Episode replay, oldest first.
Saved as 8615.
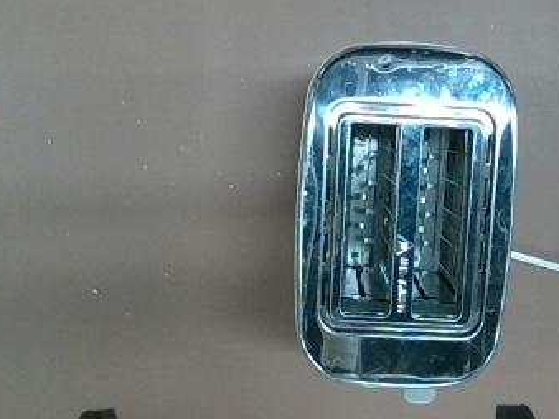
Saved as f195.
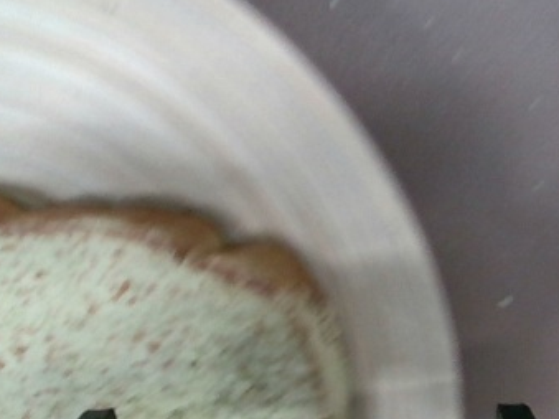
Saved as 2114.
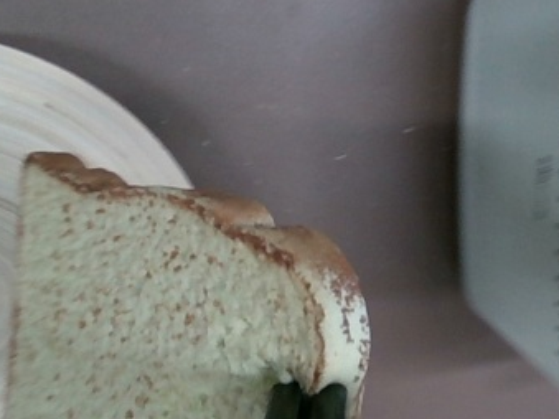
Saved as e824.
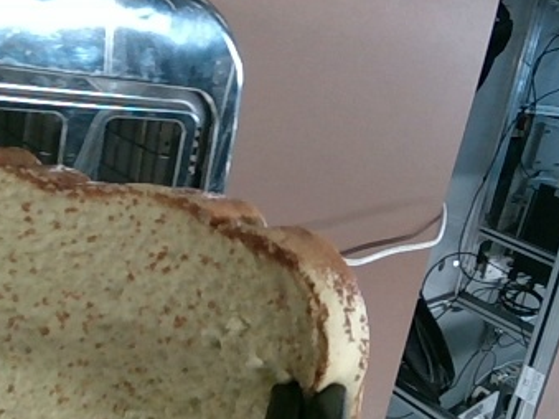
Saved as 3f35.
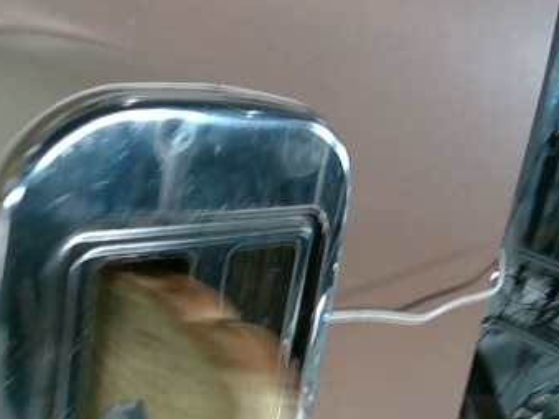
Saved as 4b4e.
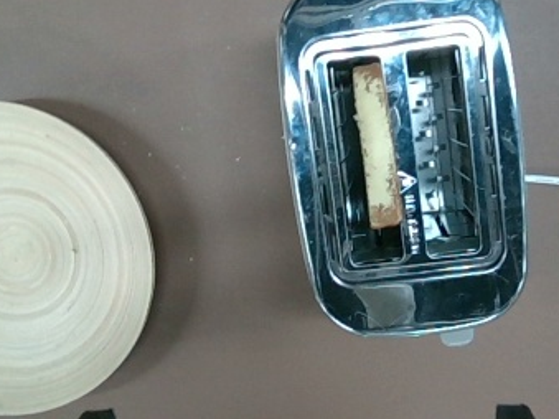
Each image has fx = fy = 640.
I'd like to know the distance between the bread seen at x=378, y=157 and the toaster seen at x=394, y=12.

3.8 in

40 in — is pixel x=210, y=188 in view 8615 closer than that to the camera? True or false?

True

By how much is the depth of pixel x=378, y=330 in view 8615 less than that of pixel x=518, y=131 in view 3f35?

9.0 in

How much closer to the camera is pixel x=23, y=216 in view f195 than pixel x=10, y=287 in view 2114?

6.9 in

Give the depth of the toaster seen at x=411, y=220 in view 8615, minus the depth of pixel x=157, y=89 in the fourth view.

7.9 in

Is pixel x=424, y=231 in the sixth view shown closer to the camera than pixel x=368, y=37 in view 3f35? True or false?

True

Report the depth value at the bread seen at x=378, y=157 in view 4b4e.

17.0 in

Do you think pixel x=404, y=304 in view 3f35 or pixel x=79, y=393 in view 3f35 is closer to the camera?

Pixel x=79, y=393 in view 3f35

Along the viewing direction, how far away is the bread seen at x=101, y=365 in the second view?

7.1 in

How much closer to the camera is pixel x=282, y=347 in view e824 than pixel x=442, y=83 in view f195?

1.1 in

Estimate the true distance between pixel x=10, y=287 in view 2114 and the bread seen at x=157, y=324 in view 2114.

8.1 in

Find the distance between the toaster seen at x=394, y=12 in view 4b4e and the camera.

15.8 in

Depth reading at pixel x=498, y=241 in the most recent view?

16.8 in

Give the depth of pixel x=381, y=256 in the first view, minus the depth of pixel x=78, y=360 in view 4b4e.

-6.6 in

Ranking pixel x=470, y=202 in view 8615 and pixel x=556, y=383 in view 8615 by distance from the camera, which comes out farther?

Pixel x=556, y=383 in view 8615

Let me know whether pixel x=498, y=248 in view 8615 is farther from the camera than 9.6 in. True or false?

True

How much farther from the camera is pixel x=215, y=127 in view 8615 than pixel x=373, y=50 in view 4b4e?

8.6 in

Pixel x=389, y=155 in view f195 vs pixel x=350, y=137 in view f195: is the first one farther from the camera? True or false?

True

